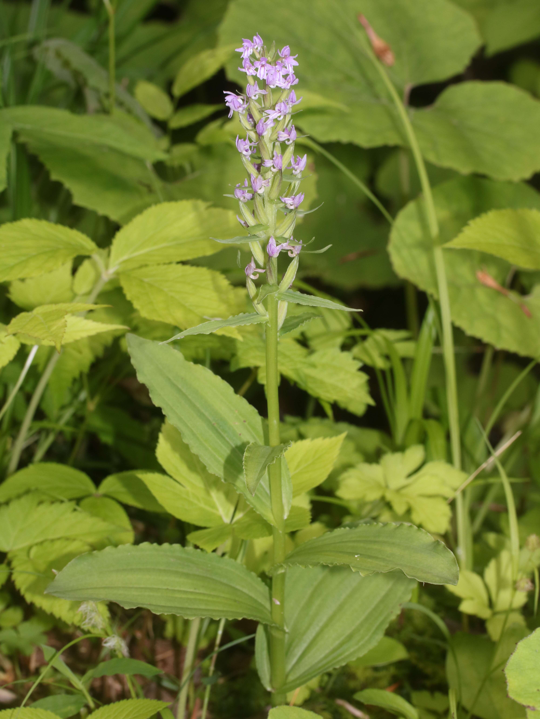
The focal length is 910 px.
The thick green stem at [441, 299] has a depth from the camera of 0.512 m.
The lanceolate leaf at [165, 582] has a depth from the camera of 0.385 m.
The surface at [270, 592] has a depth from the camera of 0.409 m.
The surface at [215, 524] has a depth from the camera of 0.421 m.
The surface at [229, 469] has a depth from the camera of 0.394 m.
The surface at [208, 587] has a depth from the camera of 0.390 m.
